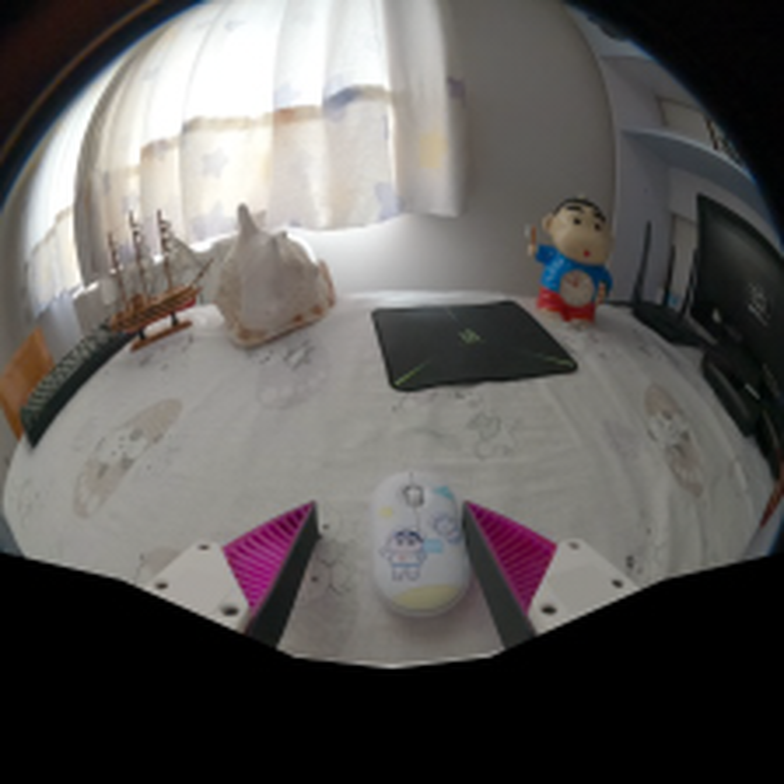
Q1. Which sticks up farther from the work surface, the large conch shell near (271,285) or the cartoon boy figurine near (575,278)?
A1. the cartoon boy figurine

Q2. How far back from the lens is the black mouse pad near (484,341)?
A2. 15.4 inches

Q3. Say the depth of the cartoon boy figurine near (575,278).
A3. 16.3 inches

